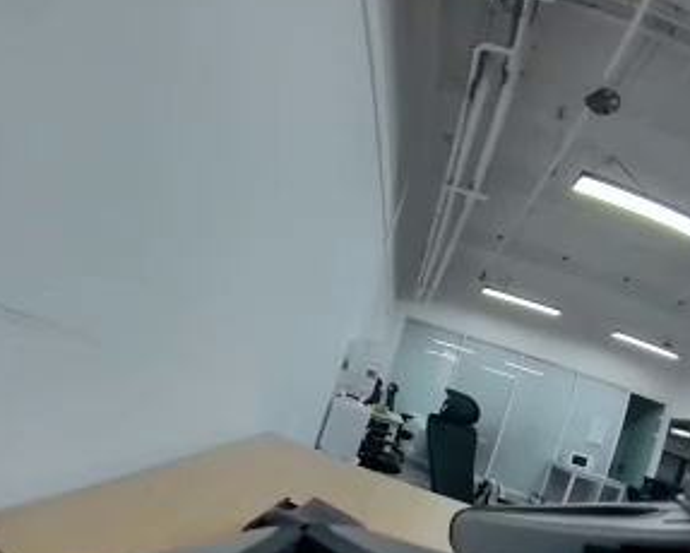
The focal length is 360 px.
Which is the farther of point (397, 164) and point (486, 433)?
point (486, 433)

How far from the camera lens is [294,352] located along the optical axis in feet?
4.02

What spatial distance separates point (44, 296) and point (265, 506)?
18.35 inches

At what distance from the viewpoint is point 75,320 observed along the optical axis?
1.105ft

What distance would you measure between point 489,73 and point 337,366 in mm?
1865

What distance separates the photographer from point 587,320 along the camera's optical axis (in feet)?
15.80

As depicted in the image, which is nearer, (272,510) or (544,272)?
(272,510)

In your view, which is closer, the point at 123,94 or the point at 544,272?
the point at 123,94

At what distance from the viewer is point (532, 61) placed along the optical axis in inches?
93.77

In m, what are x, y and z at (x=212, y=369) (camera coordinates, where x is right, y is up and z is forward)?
(-0.266, -0.182, 0.680)

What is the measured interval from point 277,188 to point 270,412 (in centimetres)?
72.1

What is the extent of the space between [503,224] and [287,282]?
3995mm

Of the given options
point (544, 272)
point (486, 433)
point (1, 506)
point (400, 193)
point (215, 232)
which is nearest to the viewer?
point (1, 506)

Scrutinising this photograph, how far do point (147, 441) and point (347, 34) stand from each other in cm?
112.6

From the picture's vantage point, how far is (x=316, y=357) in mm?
1570

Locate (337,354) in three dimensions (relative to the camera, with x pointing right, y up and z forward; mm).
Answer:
(-37, -449, 2063)

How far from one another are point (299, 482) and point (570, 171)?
3.55 metres

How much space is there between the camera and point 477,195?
2.67 metres

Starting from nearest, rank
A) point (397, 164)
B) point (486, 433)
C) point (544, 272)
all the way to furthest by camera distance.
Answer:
point (397, 164) → point (486, 433) → point (544, 272)

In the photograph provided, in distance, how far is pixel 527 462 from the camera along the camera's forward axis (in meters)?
4.37

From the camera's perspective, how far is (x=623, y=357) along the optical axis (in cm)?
464.7

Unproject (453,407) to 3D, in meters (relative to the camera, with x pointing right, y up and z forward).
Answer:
(0.551, -0.632, 1.705)

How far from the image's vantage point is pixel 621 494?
404.2 cm
